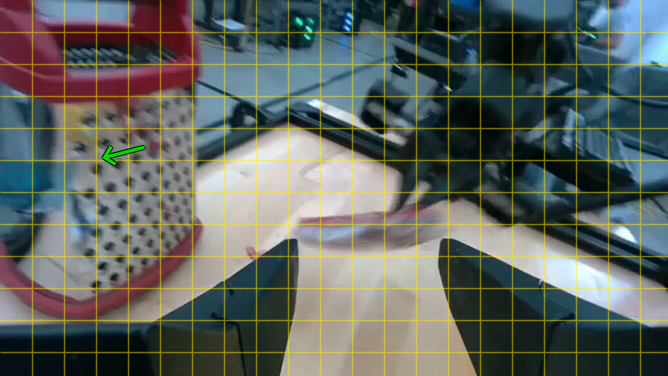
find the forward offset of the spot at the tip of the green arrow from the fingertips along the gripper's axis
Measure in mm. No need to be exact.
108 millimetres ahead.
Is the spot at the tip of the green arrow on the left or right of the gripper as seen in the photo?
Left, that's it.
